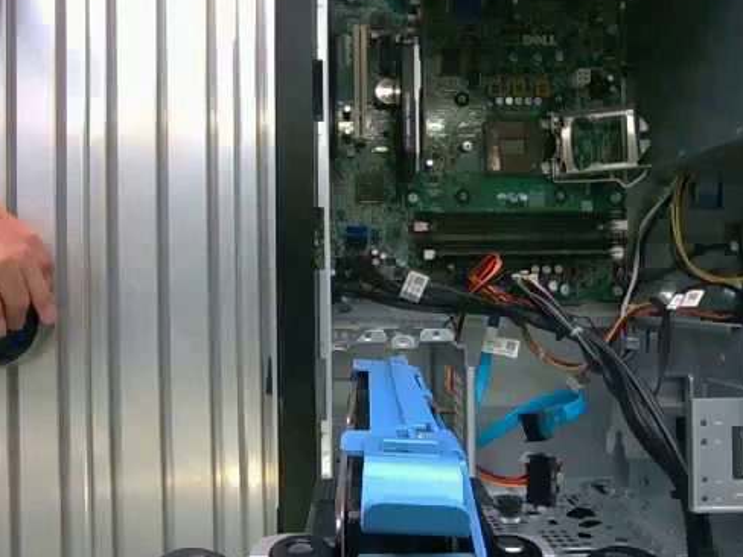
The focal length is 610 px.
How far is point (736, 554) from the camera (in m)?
0.330
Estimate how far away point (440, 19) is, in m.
0.464
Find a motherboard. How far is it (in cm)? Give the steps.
Position in the image: (462, 96)
Opposite edges: (466, 270), (488, 2)
Span in the image = sqrt((488 - 466)**2 + (270 - 2)**2) = 269 px
Real span ~ 20.8 cm
Distance from the camera = focal length * real span / span in the image = 610 * 20.8 / 269 = 47.2 cm
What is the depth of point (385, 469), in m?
0.116
